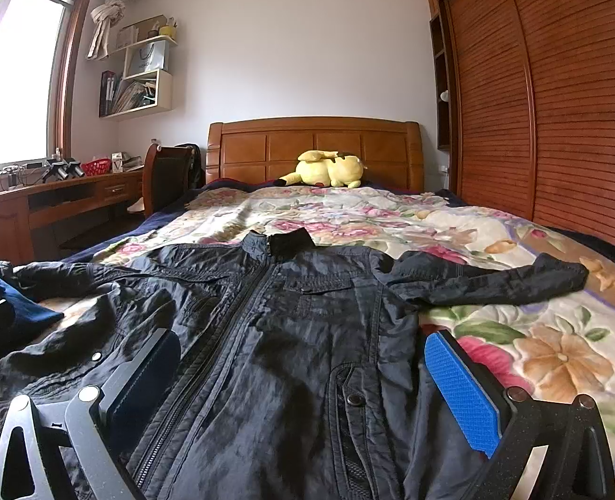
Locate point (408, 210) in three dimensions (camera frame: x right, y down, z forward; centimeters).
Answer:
(43.2, -16.6, 118.1)

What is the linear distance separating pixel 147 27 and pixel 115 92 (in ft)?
1.87

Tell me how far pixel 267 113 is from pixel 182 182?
756mm

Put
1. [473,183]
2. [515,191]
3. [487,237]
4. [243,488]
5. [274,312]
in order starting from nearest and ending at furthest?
1. [243,488]
2. [274,312]
3. [487,237]
4. [515,191]
5. [473,183]

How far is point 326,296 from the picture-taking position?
0.44 meters

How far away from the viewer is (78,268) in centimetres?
42.4

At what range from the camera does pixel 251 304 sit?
41.2cm

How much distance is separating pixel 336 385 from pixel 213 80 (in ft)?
6.76

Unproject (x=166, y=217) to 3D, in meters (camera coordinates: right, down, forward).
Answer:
(-0.597, -0.137, 1.132)

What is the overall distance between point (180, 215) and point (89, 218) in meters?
0.66

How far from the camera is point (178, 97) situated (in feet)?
5.64

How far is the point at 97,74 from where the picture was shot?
136.6 centimetres

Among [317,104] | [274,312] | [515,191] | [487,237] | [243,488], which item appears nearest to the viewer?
[243,488]

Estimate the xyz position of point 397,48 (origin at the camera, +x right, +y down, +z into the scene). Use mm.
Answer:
(637, -1409, 1612)

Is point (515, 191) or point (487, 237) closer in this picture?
point (487, 237)

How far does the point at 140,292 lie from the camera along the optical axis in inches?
16.42

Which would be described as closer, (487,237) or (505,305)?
(505,305)

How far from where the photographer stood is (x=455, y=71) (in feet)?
4.17

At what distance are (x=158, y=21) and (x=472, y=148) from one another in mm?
2278

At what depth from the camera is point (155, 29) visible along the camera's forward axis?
143.0 centimetres

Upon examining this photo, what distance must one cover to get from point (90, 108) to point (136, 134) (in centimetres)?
44.4

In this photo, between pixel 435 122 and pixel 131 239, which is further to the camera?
pixel 435 122

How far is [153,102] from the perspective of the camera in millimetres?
1578
